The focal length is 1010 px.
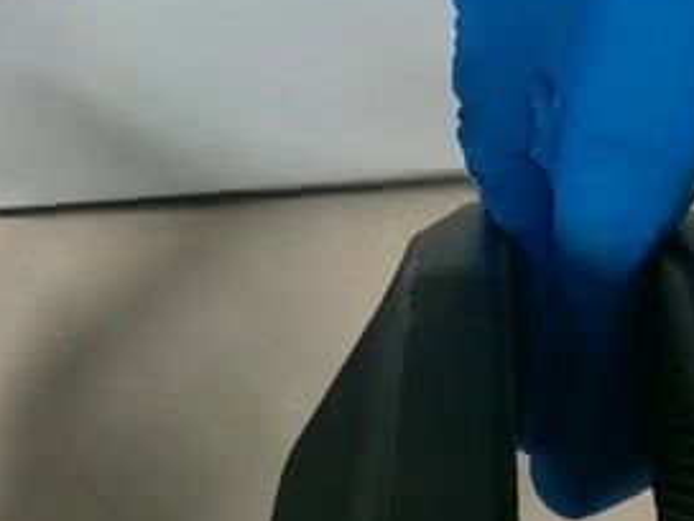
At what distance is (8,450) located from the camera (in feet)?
0.823

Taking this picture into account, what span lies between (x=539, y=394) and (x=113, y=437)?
0.165m

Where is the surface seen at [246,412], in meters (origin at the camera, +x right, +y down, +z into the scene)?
(-0.020, 0.031, 0.219)

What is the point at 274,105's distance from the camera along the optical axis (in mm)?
198

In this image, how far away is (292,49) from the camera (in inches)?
7.00

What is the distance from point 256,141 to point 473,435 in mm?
153

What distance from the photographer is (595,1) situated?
0.072 m

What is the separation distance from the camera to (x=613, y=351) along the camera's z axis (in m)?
0.084

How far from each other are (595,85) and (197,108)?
14.1cm

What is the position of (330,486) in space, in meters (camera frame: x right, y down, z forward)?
(-0.001, 0.014, 0.067)

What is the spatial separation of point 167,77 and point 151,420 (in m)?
0.079

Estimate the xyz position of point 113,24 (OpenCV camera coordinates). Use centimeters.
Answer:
(-4.2, -4.3, 18.2)

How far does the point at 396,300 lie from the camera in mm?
76

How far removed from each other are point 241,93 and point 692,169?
5.21 inches

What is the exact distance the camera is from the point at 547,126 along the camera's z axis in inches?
3.04

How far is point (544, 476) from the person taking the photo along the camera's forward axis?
91 millimetres

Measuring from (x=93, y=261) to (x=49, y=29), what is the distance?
0.080 m

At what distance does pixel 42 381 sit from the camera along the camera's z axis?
252mm
